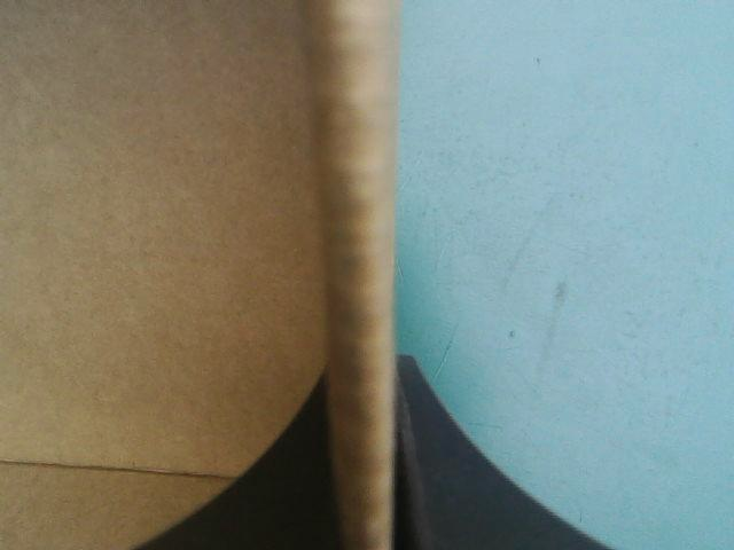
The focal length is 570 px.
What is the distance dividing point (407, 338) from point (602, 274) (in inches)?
4.74

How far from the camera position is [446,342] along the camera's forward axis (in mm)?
336

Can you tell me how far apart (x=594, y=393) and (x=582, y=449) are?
32mm

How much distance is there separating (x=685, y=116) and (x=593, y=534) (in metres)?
0.248

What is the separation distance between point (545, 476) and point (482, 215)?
6.01 inches

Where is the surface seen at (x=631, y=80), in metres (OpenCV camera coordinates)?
(0.163, -0.103, 0.352)

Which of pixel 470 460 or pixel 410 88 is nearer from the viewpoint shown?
pixel 470 460

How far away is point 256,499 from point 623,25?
0.377m

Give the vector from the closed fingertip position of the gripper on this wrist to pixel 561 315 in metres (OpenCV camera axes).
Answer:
(0.113, 0.007, 0.210)

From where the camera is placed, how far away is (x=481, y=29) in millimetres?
365

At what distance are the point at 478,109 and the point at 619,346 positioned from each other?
165mm

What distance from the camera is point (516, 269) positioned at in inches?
13.36

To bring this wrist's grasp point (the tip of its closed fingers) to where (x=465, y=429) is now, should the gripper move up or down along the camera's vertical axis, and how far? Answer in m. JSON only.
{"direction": "down", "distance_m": 0.072}

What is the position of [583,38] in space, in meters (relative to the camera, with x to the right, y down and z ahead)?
(0.137, -0.132, 0.359)

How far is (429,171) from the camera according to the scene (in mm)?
353

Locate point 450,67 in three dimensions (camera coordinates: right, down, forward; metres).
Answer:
(0.054, -0.116, 0.363)

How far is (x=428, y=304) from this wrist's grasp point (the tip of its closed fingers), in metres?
0.221

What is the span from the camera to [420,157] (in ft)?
1.165

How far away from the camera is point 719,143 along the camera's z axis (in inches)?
13.40

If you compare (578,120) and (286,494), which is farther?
(578,120)

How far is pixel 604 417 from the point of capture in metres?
0.321

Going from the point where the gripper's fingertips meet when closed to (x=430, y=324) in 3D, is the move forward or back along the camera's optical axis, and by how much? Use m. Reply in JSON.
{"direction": "forward", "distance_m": 0.216}

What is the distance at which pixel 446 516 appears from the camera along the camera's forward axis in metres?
0.066

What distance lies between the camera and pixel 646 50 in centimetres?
35.4

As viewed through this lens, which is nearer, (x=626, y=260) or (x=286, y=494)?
(x=286, y=494)
